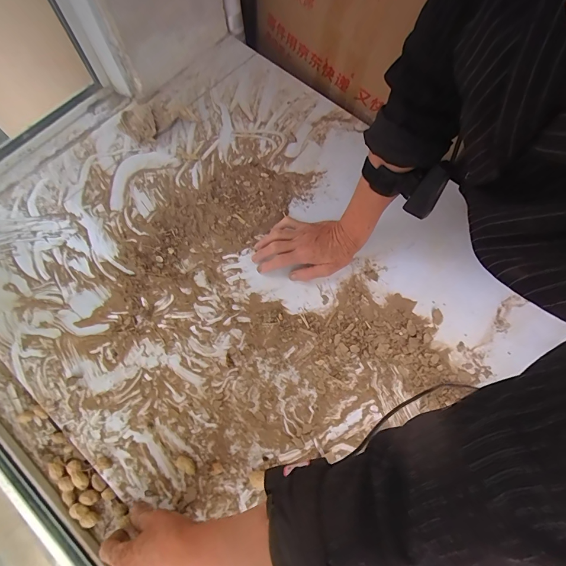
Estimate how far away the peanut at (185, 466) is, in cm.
42.2
